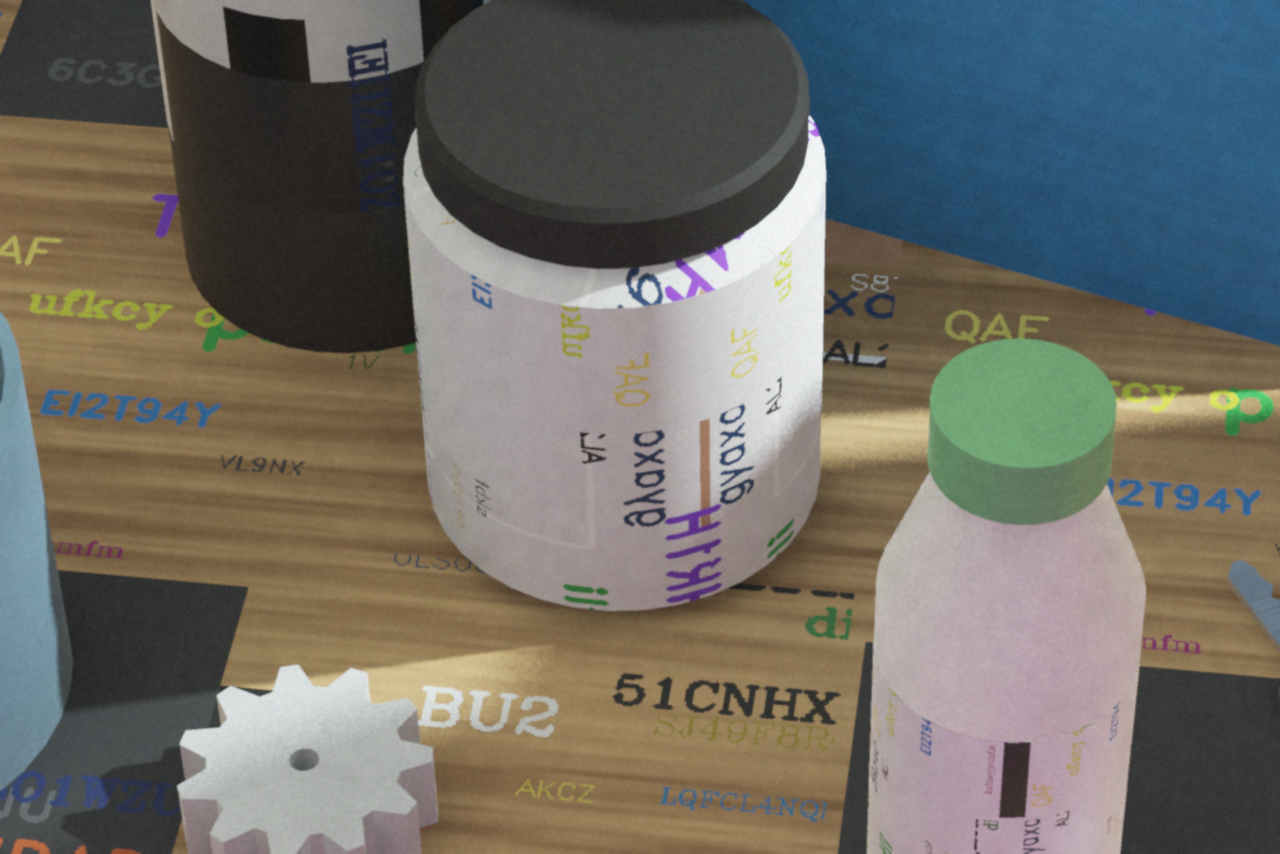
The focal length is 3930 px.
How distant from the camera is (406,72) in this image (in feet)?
2.628

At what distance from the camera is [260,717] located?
29.59 inches

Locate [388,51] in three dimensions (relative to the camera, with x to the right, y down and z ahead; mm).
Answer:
(-51, -76, 795)

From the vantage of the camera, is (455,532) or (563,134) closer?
(563,134)

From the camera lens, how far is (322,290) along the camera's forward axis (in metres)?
0.838

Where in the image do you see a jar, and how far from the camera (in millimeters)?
(618, 295), 729 millimeters

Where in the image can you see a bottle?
(1008, 620)

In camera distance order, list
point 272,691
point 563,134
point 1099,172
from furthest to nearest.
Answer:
point 1099,172 > point 272,691 > point 563,134

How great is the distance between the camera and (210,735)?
0.749 meters

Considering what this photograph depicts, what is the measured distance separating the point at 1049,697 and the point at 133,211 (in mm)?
312

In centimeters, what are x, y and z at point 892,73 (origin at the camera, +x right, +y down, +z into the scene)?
(5.4, -7.6, 84.2)

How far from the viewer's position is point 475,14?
2.492 ft

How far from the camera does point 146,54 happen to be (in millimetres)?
925

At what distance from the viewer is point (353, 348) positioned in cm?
84.9

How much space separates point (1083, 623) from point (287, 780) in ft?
0.565

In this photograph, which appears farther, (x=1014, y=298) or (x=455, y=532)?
(x=1014, y=298)

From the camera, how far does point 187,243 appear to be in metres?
0.861

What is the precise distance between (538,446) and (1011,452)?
155 mm

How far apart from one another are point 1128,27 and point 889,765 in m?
0.198
